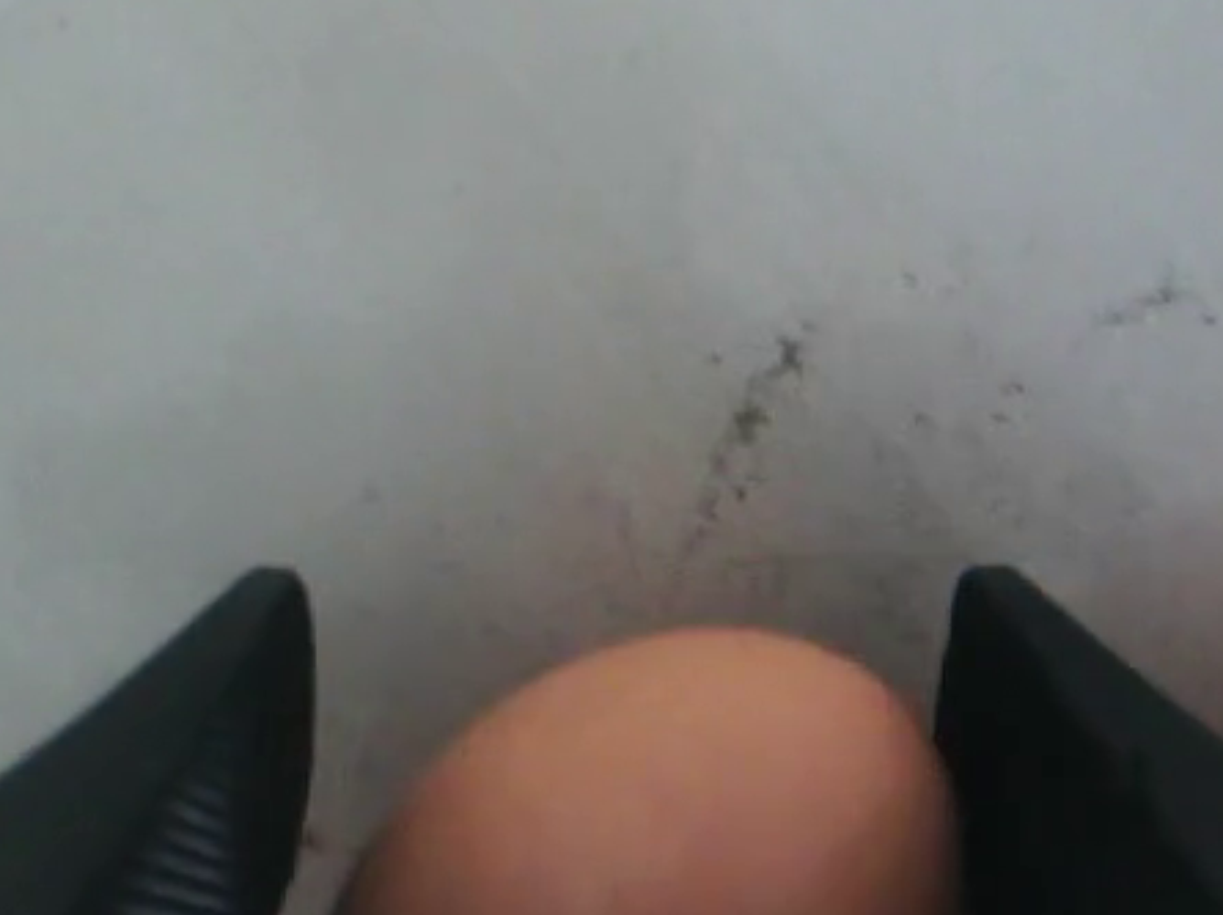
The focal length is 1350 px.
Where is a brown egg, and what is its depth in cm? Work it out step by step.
Position in the image: (696, 825)
Edges: (388, 824), (952, 824)
Apparent span = 952 - 388 = 564 px
Physical span ≈ 4.0 cm
Depth = focal length × physical span / apparent span = 1350 × 4.0 / 564 = 9.6 cm
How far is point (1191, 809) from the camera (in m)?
0.08
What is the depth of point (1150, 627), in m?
0.13
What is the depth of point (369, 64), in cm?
12.2
